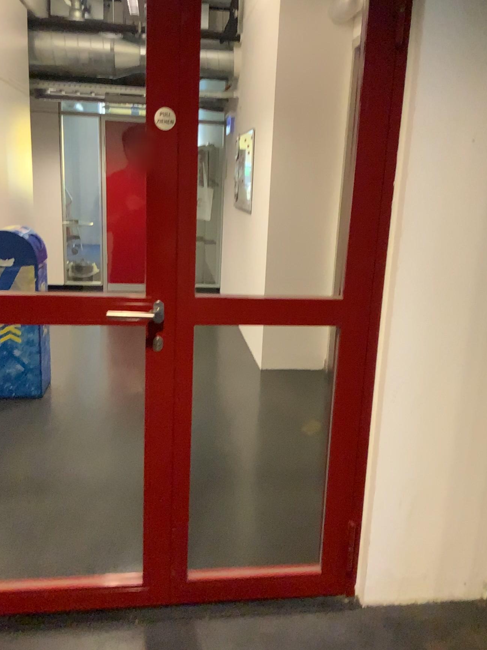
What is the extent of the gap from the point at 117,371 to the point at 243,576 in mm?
2619

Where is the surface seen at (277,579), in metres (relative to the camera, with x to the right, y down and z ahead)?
(0.12, 0.90, 2.13)

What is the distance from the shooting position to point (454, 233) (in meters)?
1.86

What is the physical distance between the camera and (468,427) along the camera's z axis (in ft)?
6.65

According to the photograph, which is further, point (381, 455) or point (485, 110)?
point (381, 455)

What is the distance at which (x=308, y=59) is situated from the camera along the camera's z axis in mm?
4281

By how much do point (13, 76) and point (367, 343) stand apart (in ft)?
13.7

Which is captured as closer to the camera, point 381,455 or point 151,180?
point 151,180

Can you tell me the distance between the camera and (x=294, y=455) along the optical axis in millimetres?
3286

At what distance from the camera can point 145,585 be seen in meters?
2.05

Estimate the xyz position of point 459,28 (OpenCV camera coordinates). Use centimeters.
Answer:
(62, -85, 171)

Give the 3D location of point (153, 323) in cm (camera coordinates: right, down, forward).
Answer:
(-28, 0, 185)

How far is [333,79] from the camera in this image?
14.1 ft

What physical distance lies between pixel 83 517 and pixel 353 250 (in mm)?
1654

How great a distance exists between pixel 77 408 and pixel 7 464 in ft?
2.58

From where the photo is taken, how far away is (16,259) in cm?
388

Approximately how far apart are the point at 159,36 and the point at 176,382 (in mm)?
1006

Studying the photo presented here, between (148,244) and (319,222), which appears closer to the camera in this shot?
(148,244)

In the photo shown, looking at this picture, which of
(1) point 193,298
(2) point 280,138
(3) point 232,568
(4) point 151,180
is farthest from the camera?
(2) point 280,138

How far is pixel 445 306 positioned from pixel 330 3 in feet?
10.5

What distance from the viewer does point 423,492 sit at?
207 centimetres

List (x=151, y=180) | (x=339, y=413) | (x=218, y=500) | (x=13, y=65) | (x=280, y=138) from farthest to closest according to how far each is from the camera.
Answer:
1. (x=13, y=65)
2. (x=280, y=138)
3. (x=218, y=500)
4. (x=339, y=413)
5. (x=151, y=180)

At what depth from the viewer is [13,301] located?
5.92 ft
